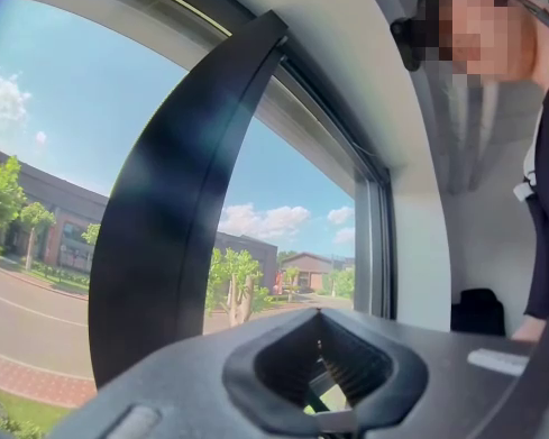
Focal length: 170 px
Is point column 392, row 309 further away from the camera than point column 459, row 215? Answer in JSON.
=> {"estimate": false}
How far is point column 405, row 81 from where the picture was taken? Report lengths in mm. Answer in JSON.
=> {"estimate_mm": 370}
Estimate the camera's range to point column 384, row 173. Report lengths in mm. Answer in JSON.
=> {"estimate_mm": 754}
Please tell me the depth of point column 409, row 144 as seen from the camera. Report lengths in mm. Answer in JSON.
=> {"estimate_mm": 609}
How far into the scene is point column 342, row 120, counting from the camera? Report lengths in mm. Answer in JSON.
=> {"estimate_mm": 509}
